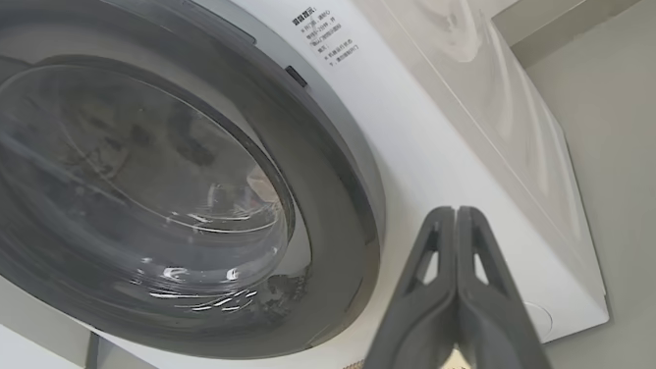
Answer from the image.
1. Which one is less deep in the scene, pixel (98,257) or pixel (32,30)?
Pixel (32,30).
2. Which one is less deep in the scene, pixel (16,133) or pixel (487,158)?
Pixel (487,158).
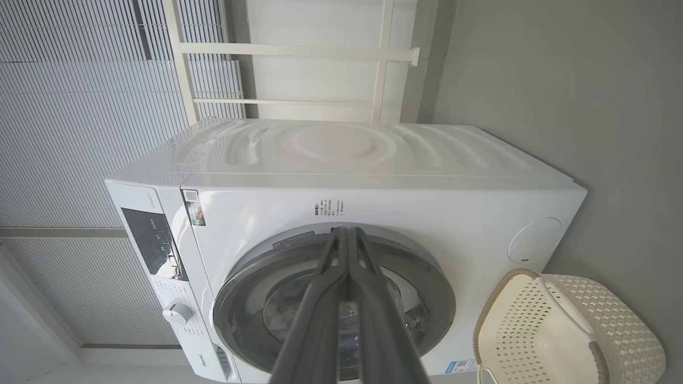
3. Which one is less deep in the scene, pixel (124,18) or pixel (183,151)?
Pixel (183,151).
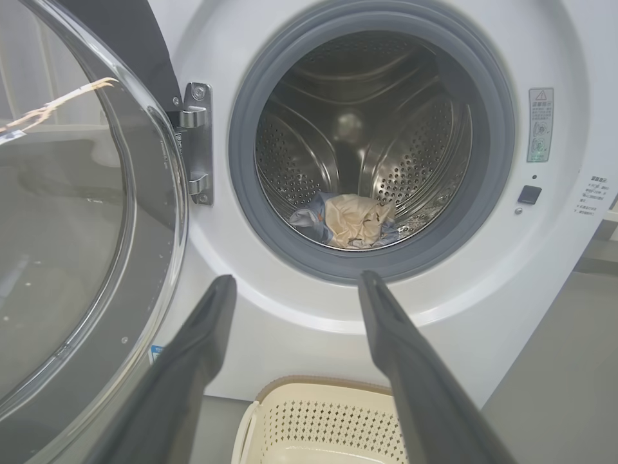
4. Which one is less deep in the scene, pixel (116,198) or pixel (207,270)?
Pixel (116,198).
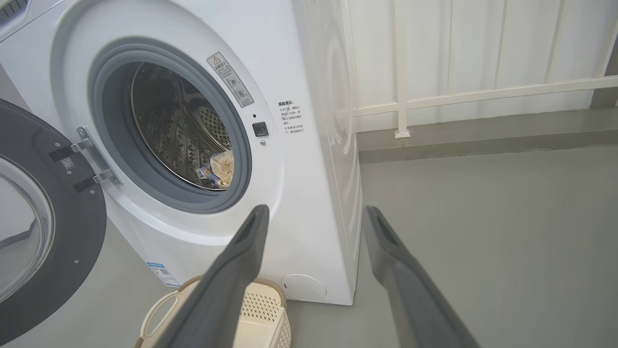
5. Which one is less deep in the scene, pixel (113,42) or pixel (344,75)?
Pixel (113,42).
